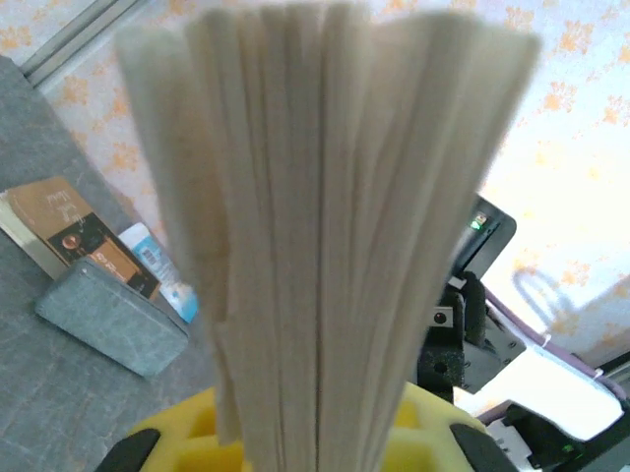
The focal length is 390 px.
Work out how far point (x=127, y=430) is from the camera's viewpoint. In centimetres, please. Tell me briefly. Its depth is about 40.7cm.
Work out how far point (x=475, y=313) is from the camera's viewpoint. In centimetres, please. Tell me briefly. Its depth is about 27.0cm.
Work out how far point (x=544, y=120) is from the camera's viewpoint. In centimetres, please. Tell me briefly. Its depth is about 64.5cm.
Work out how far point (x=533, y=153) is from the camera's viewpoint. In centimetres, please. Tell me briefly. Its depth is about 65.8cm.
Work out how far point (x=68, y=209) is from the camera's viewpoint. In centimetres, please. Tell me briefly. Its depth is about 50.6cm.
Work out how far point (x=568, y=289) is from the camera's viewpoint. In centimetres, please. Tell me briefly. Its depth is about 70.3cm.
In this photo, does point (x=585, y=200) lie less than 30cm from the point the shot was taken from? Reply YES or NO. NO.
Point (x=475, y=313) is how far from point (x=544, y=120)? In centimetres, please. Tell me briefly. They're about 53.0cm apart.
